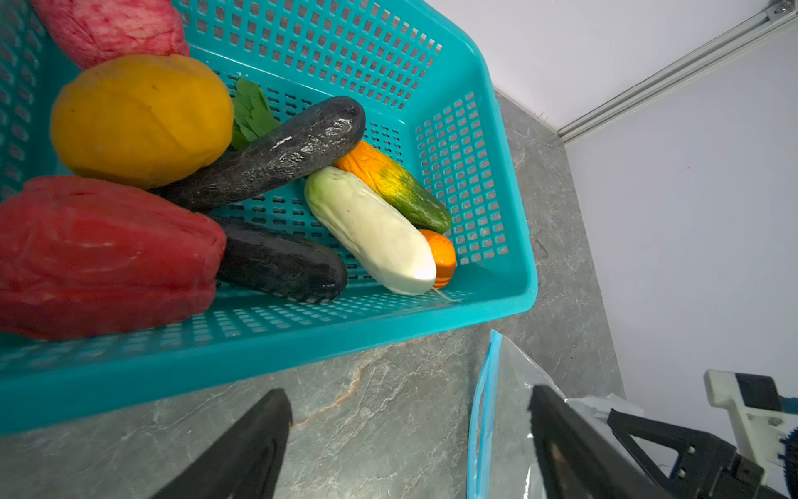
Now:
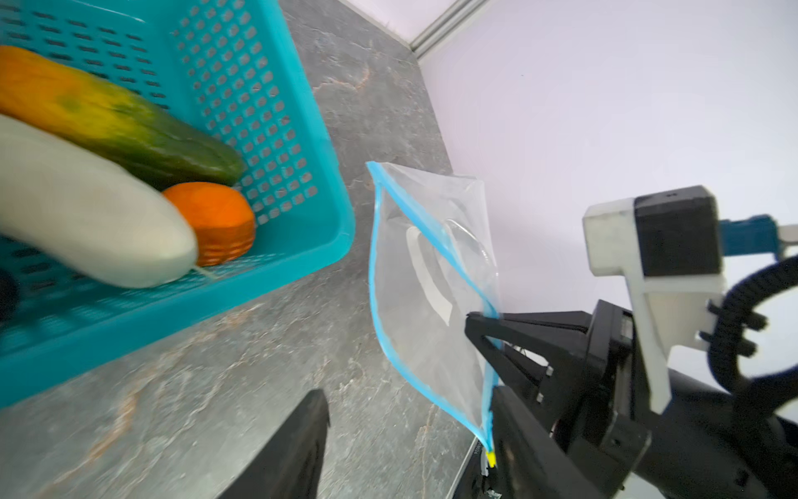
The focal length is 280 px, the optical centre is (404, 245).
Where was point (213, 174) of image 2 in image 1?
[436, 225]
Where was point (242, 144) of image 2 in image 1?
[450, 206]
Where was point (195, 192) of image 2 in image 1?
[432, 237]
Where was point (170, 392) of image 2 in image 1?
[377, 377]
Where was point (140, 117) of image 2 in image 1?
[408, 184]
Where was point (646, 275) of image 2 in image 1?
moved
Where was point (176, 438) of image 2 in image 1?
[375, 414]
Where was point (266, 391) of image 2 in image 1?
[428, 406]
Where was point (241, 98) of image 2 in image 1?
[458, 175]
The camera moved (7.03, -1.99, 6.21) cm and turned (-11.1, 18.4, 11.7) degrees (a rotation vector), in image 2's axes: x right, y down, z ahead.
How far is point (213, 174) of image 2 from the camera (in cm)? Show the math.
In image 1: (436, 225)
Lens distortion: small
Corrected for the turn = (436, 225) rotated by (11.1, -18.4, -11.7) degrees = (334, 171)
Shift in x = 334 - 213 = 121 px
Pixels from centre = 334 - 404 = -70 px
Depth = (focal length × move right - pixels from centre × move ahead) / shift = (280 × 7.03 - (-70) × 6.21) / 121 = (1968.4 - (-434.7)) / 121 = 2403.1 / 121 = 19.9 cm
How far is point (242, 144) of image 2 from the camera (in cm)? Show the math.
In image 1: (450, 206)
Lens distortion: small
Corrected for the turn = (450, 206) rotated by (11.1, -18.4, -11.7) degrees = (344, 148)
Shift in x = 344 - 242 = 102 px
Pixels from centre = 344 - 404 = -60 px
Depth = (focal length × move right - pixels from centre × move ahead) / shift = (280 × 7.03 - (-60) × 6.21) / 102 = (1968.4 - (-372.6)) / 102 = 2341 / 102 = 23.0 cm
